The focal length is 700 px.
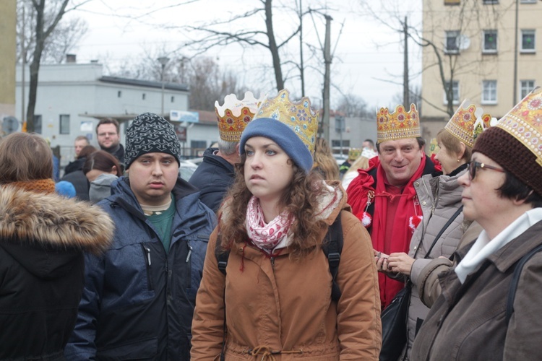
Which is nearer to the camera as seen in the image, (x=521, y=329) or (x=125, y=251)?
(x=521, y=329)

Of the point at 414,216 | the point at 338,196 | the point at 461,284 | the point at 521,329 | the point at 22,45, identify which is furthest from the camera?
the point at 22,45

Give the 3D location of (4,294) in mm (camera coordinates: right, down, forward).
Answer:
(-1273, 547, 3361)

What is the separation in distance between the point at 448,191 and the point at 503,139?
203 cm

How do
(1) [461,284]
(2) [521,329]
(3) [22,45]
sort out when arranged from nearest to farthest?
1. (2) [521,329]
2. (1) [461,284]
3. (3) [22,45]

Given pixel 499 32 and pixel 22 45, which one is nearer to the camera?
pixel 22 45

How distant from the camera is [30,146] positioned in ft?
12.2

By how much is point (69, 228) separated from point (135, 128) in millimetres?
957

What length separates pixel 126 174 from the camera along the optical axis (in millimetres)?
4594

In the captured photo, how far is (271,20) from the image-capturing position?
1402cm

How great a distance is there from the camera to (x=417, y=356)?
2.71 m

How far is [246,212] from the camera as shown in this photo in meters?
3.30

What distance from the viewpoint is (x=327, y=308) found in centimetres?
312

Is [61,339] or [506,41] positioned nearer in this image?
[61,339]

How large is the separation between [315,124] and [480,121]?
6.79 feet

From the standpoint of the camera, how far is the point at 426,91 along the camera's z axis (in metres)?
44.6

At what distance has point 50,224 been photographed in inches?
139

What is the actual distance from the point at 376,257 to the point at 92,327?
1760 mm

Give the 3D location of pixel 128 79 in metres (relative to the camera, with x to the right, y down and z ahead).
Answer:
(-12.39, -8.86, 61.38)

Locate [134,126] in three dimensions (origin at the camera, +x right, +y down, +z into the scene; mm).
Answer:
(-847, -333, 4348)

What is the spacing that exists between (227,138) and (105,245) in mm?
1871

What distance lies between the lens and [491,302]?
2354 millimetres

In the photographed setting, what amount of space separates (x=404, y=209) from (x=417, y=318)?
0.82 meters
